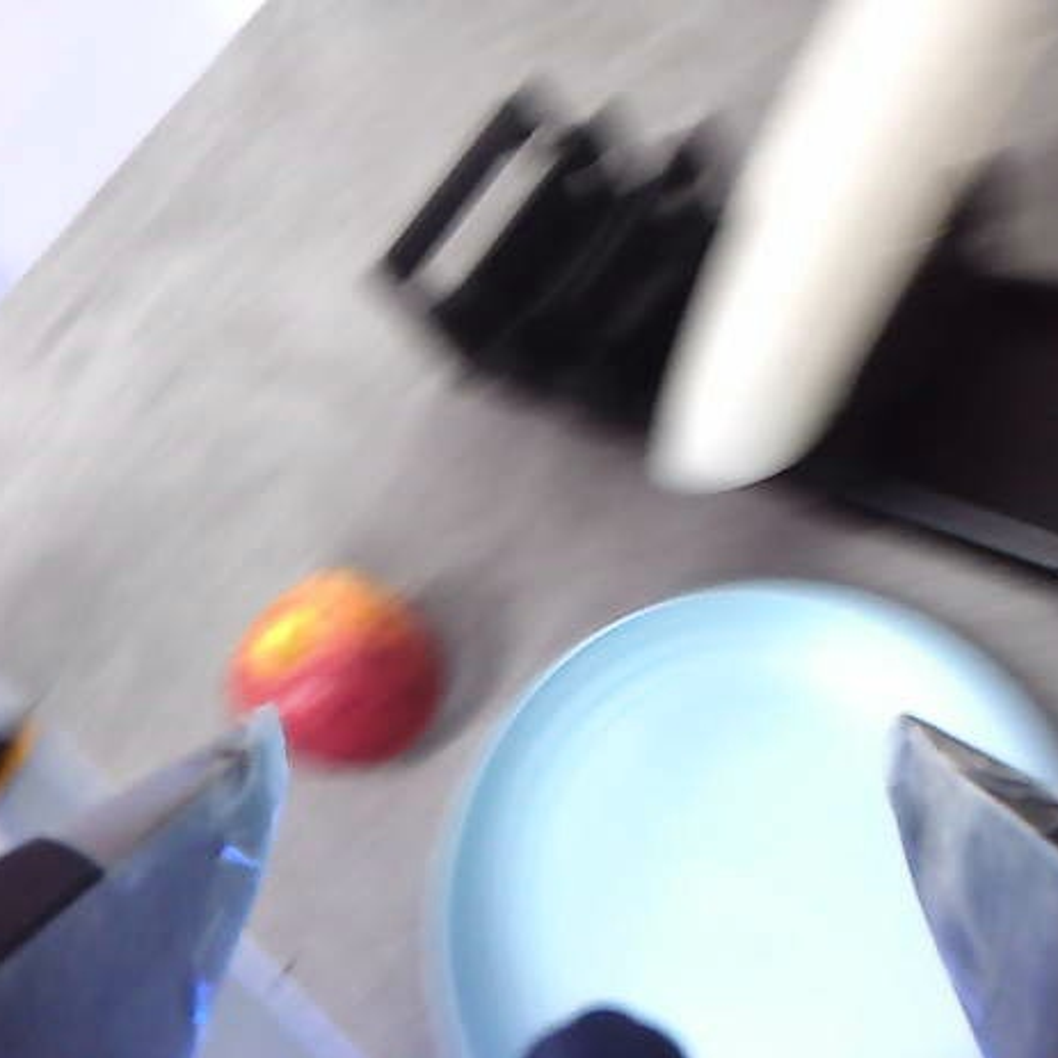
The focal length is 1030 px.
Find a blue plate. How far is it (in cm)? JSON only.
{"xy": [730, 821], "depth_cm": 34.2}
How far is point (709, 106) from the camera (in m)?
0.527
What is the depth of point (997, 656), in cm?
33.5
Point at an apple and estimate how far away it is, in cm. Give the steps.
Position in the image: (337, 668)
Edge pixels: (262, 612), (421, 732)
Span in pixels = sqrt((421 - 262)^2 + (732 - 612)^2) = 199 px
True span: about 7.6 cm
Distance from the camera = focal length * true span / span in pixels = 1030 * 7.6 / 199 = 39.3 cm
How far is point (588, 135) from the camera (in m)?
0.439
